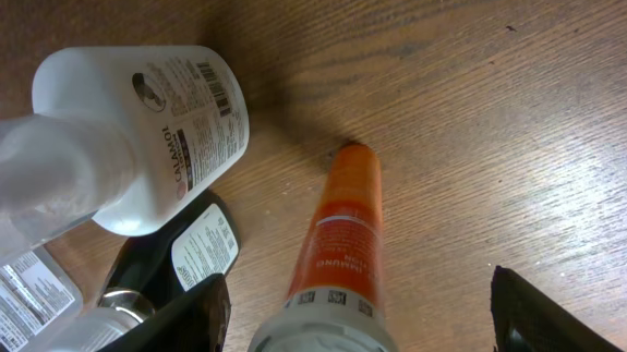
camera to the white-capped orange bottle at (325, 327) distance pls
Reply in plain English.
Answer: The white-capped orange bottle at (325, 327) sits 7.0 cm from the camera.
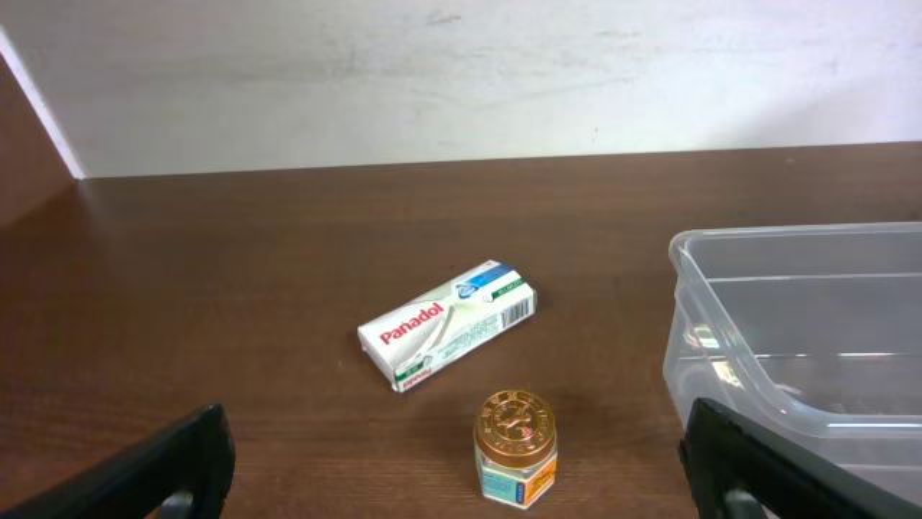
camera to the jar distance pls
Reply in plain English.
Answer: The jar sits 22.5 cm from the camera.
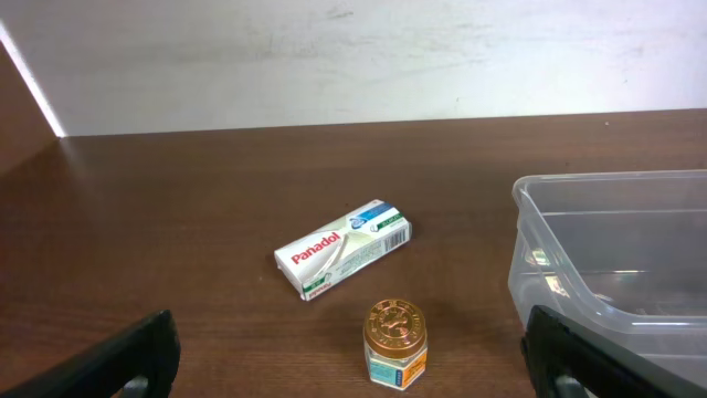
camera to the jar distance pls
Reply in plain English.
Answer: The jar sits 22.5 cm from the camera.
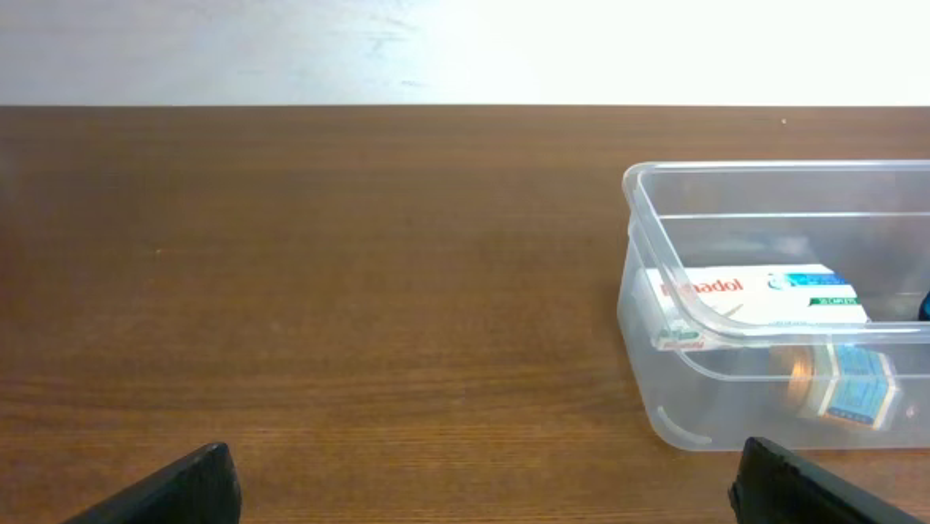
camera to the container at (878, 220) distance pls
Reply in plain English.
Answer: The container sits 31.1 cm from the camera.
